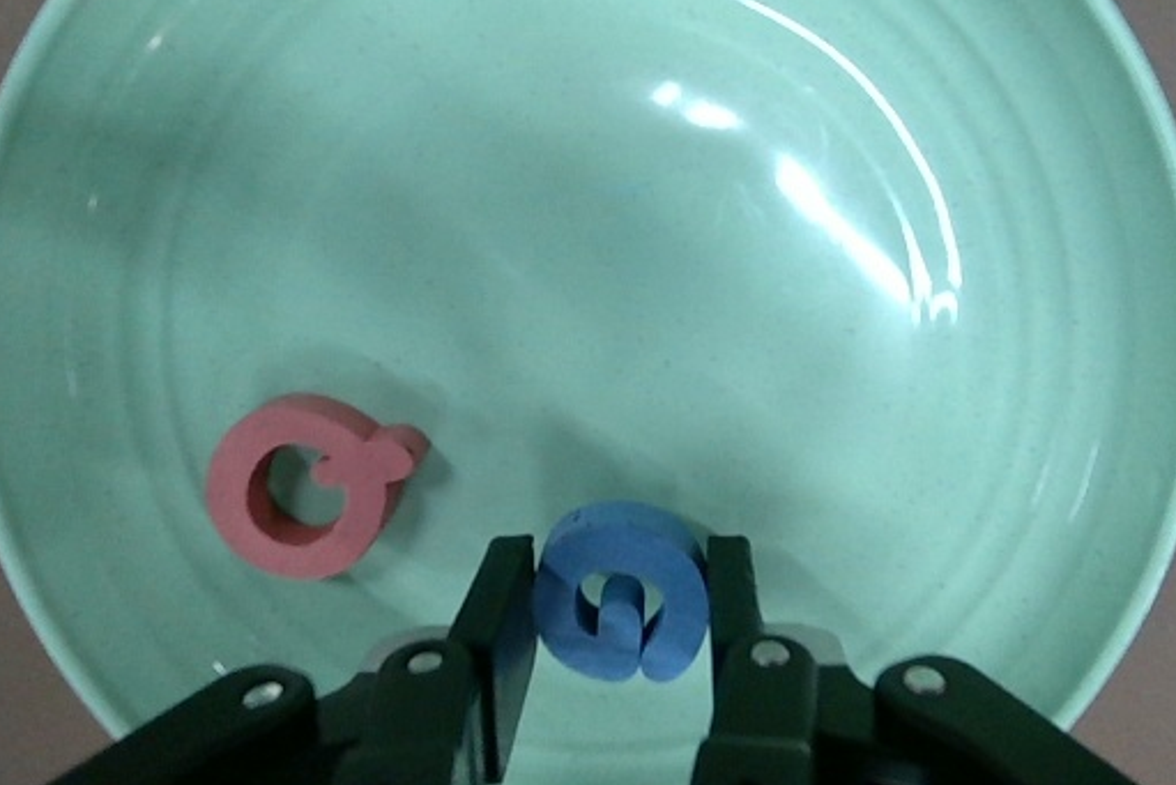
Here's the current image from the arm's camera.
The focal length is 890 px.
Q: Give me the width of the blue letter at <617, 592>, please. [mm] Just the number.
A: 28
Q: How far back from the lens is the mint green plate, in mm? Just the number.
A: 155
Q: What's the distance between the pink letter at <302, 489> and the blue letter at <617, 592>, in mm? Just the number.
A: 63
